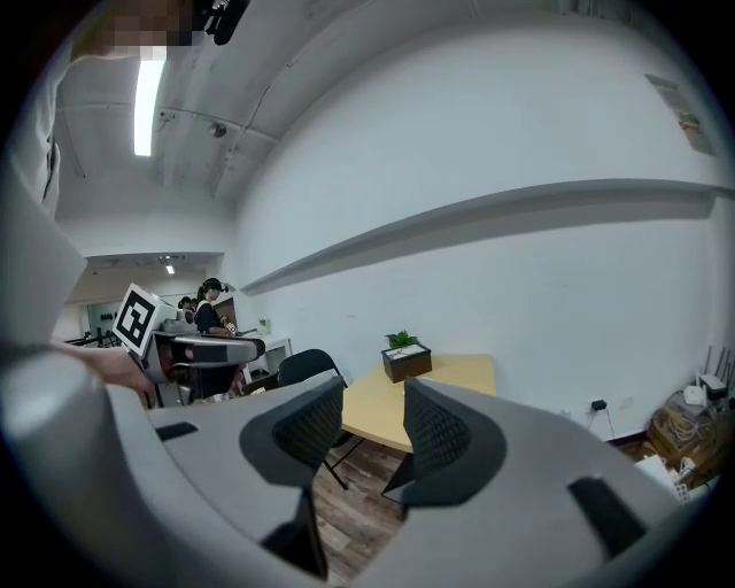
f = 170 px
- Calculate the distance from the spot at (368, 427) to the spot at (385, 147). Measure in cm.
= 137.2
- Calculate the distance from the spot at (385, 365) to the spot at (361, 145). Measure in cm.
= 136.9
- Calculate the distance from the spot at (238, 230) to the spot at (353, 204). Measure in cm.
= 257.2
